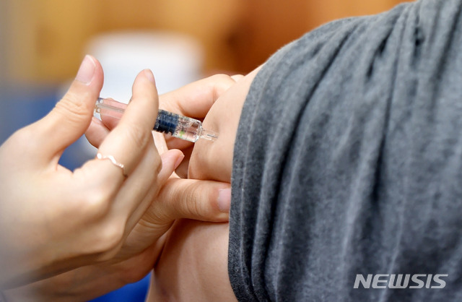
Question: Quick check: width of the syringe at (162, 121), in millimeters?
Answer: Around 11 millimeters across.

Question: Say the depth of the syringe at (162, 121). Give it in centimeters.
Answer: Depth: 37.8 centimeters.

